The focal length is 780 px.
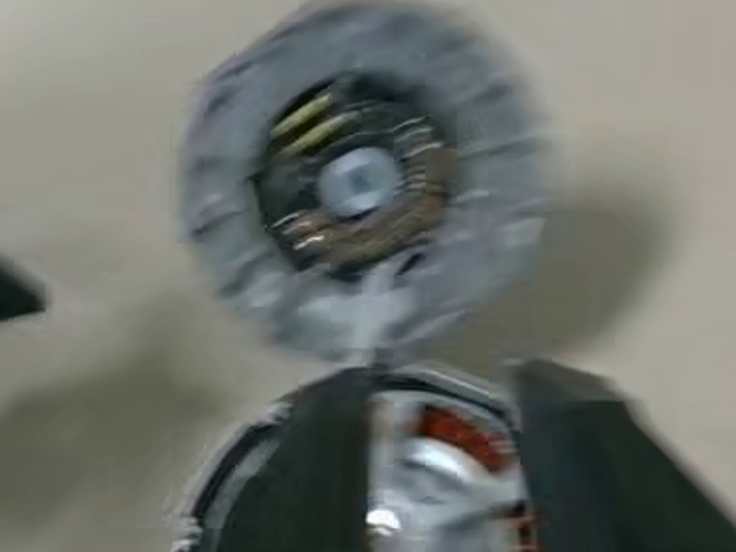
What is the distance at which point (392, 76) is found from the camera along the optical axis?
0.192 m

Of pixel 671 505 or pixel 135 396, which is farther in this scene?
pixel 135 396

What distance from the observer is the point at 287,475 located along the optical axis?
7.6 centimetres

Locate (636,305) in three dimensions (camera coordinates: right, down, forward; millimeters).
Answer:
(80, 9, 231)

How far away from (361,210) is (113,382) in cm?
12.7

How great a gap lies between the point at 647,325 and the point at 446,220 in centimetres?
7.7

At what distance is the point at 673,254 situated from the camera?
0.239 metres

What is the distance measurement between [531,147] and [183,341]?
0.143 m

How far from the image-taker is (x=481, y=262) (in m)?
0.188

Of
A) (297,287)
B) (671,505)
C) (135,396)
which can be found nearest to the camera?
(671,505)

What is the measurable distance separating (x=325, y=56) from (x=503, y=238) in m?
0.062

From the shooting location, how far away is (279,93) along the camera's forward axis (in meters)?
0.192

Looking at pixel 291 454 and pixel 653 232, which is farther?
pixel 653 232

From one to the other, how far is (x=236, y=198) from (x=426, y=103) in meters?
0.052

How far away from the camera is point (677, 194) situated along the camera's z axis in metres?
0.254

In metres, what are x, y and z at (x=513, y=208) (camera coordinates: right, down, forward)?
(0.035, -0.016, 0.189)

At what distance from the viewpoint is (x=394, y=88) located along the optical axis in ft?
0.633

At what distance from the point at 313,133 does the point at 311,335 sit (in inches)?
1.97

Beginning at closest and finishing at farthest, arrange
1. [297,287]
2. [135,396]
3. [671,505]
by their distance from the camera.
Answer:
[671,505], [297,287], [135,396]

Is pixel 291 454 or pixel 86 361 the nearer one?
pixel 291 454

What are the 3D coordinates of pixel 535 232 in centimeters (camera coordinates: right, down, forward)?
(4.1, -1.0, 18.8)

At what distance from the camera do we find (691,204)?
0.250 metres

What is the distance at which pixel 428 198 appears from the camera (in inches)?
7.59
